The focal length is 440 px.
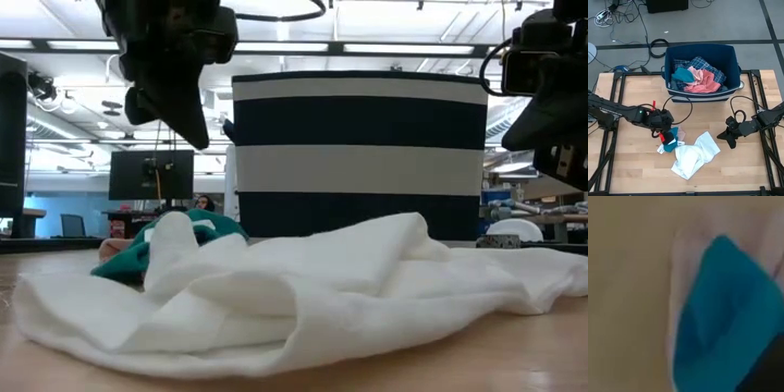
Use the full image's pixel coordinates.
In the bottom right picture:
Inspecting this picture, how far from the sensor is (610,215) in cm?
21.5

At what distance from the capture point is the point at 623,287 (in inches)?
8.32

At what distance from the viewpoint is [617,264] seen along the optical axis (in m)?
0.212

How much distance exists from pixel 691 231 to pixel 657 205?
20mm

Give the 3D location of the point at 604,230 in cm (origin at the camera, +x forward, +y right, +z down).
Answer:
(21.4, -3.7, -3.0)

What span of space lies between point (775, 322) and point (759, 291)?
15 millimetres

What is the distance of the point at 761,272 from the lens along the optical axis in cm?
19.3

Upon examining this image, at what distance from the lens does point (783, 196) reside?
8.49 inches

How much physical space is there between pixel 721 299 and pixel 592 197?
0.079 meters

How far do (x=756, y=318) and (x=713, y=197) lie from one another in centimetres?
6.7

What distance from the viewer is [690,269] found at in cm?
21.1

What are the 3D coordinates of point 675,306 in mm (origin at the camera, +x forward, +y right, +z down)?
(209, -4, 6)

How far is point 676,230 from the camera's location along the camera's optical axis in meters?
0.214

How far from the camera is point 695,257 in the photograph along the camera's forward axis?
21.2cm

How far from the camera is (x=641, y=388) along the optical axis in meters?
0.207

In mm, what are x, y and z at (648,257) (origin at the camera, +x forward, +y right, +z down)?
(213, -17, -17)
